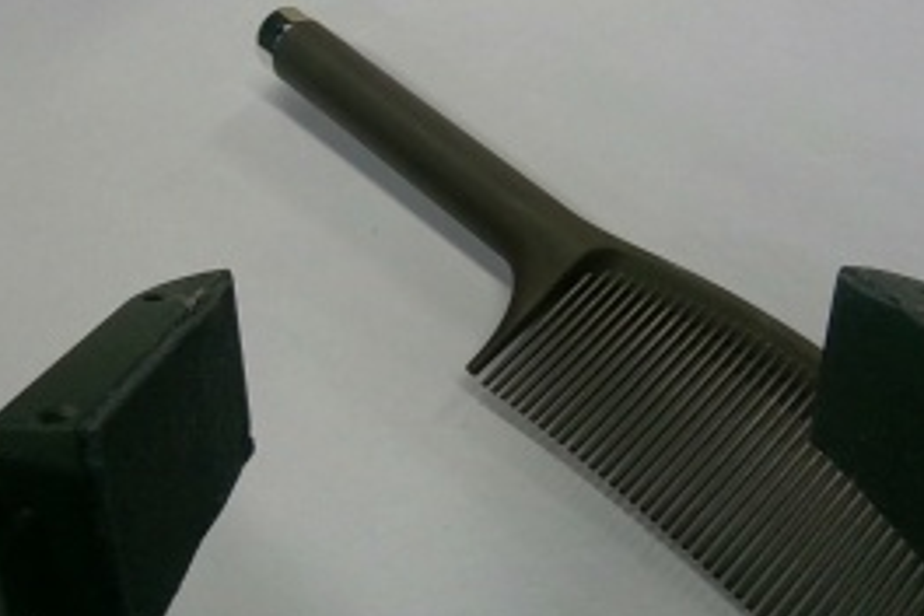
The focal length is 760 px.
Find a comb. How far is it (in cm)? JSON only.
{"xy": [631, 355], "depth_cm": 16.6}
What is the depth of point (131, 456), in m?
0.073
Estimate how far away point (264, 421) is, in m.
0.175
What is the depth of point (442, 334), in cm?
17.9
